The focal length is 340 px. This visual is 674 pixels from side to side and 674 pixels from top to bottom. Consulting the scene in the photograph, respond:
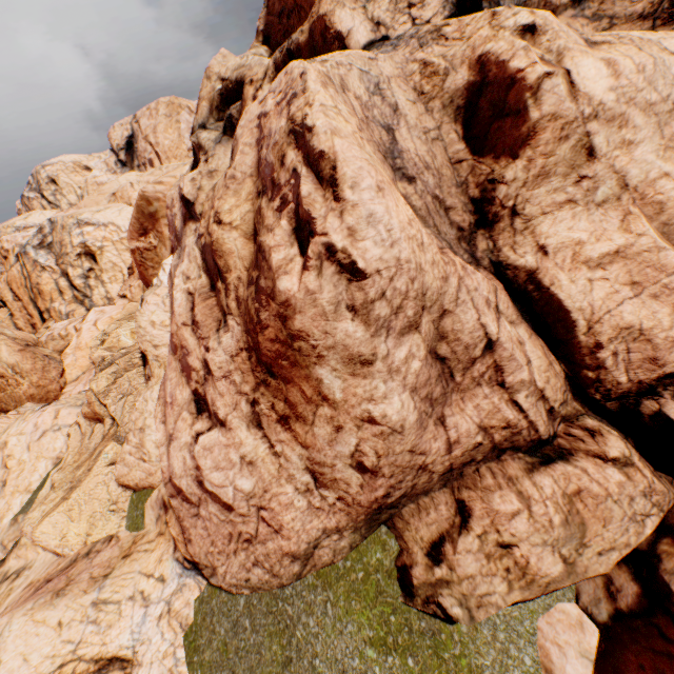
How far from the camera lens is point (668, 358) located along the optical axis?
12.3 feet

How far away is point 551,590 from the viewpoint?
145 inches

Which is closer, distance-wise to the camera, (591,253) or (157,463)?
(591,253)

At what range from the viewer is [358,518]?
4375mm

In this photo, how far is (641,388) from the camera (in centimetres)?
394

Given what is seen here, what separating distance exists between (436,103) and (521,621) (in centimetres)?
628

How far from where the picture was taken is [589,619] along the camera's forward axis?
11.8 feet

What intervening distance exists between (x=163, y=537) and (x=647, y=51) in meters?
10.2

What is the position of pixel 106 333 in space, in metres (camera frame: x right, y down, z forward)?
(-6.96, -0.11, 10.19)

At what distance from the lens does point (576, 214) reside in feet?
13.0

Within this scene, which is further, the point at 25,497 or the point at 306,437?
the point at 25,497

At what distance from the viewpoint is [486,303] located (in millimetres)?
3836

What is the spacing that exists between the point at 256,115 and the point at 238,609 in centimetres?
765

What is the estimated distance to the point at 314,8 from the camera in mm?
5234

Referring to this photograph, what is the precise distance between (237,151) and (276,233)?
113 inches

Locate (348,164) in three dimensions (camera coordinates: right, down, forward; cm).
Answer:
(11, -166, 325)

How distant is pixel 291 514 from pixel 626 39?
277 inches

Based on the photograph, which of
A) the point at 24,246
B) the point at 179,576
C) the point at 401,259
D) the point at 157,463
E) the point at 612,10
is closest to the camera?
the point at 401,259

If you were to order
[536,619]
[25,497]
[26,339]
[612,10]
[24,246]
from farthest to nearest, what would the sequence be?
[24,246] > [26,339] > [25,497] > [612,10] > [536,619]

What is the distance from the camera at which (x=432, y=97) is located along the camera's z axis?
4332 millimetres

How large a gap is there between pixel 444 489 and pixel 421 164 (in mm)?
4060

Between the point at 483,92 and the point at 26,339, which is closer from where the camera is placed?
the point at 483,92

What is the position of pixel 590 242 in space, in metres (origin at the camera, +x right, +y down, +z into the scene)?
(2.95, -1.10, 3.93)
